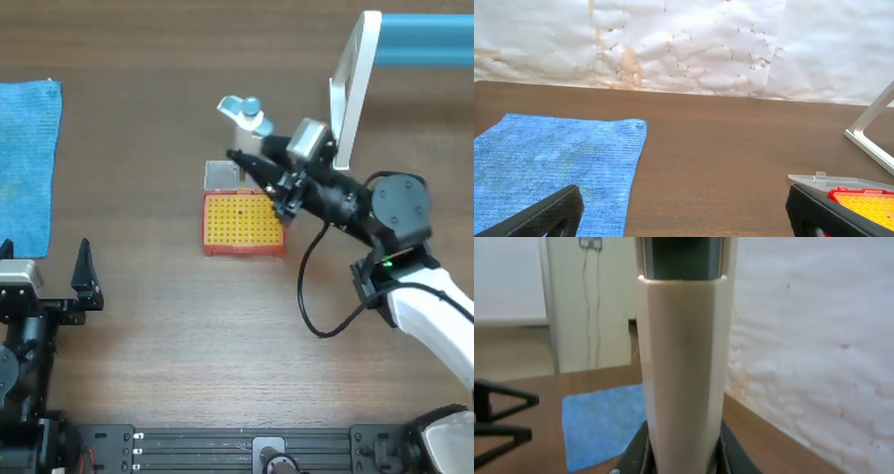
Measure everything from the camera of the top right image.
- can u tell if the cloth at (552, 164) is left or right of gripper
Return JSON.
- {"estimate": "left"}
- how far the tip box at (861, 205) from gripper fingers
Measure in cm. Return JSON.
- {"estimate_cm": 26.3}
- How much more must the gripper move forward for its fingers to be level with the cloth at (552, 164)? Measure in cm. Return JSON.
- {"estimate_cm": 18.5}
